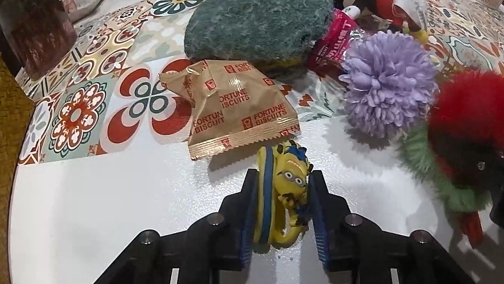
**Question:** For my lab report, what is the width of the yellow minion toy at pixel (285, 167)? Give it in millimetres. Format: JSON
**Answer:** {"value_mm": 22}

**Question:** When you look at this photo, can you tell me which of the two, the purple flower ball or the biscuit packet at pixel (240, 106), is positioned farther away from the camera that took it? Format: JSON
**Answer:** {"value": "biscuit packet"}

